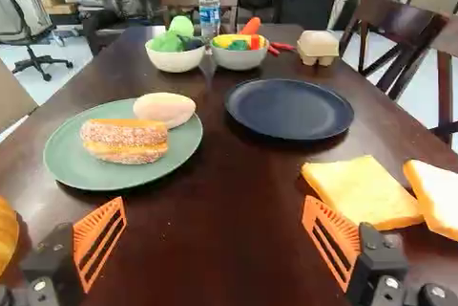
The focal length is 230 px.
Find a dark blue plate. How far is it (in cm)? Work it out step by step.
Position in the image: (290, 109)
Edge pixels: (227, 97), (352, 122)
Size in pixels = √((352 - 227)² + (122 - 97)²) = 127 px
Real size ≈ 24.6 cm
Distance from the camera = focal length · real size / size in pixels = 230 · 24.6 / 127 = 44.6 cm
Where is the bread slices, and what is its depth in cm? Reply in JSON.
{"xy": [363, 192], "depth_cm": 28.5}
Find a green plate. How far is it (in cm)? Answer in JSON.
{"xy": [72, 170], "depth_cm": 33.7}
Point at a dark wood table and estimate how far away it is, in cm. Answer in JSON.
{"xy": [215, 303], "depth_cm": 21.1}
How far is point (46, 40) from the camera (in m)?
3.500
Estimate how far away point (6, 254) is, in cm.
23.4
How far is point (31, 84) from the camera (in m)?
2.420
